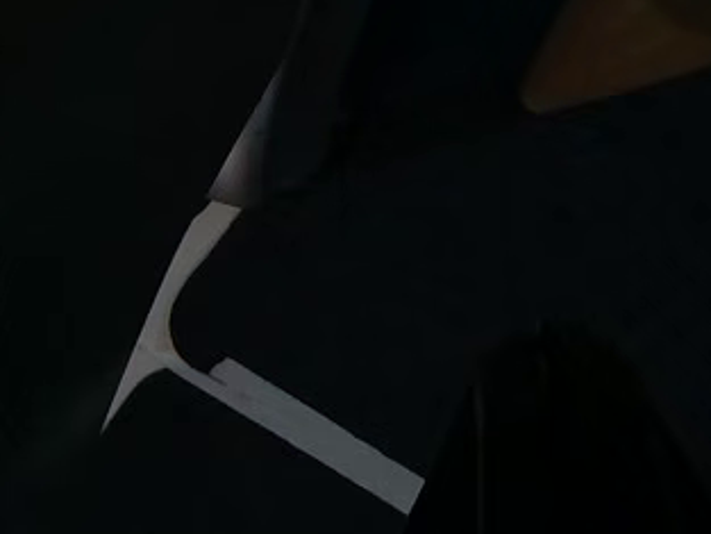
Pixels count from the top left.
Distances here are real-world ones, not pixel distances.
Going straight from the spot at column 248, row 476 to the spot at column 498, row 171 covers 255 millimetres.
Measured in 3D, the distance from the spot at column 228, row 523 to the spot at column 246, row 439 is 62 millimetres.
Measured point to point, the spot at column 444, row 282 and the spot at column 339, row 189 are 88 millimetres apart.
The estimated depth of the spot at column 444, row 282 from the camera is 583 millimetres.
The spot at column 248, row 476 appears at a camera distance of 622 millimetres.
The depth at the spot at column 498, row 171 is 561 millimetres.
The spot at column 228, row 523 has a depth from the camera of 633 millimetres.
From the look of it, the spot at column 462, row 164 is 562 millimetres from the camera.
